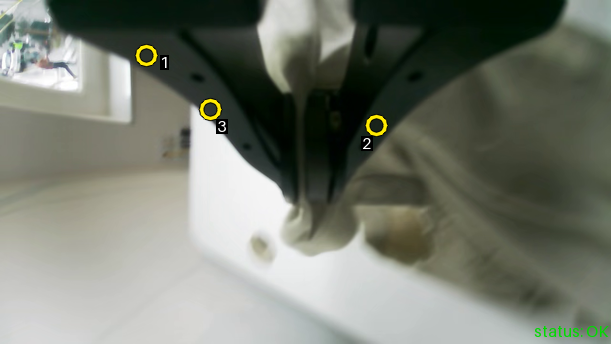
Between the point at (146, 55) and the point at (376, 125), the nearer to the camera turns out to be the point at (146, 55).
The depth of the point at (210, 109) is 0.069 m.
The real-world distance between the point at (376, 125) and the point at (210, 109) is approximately 0.046 m.
